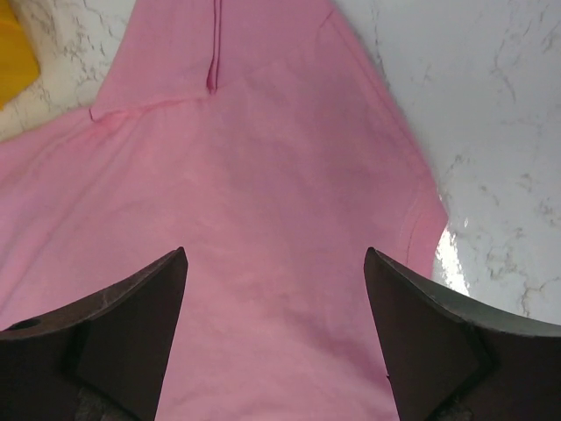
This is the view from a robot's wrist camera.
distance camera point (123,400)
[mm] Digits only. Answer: 89
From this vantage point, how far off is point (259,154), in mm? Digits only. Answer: 255
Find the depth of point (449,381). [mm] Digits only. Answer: 77
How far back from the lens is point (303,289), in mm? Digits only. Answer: 261
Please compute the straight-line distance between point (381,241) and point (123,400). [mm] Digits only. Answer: 188
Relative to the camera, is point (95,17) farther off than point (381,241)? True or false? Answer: true
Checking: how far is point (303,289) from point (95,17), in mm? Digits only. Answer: 281
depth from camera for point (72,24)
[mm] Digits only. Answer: 290
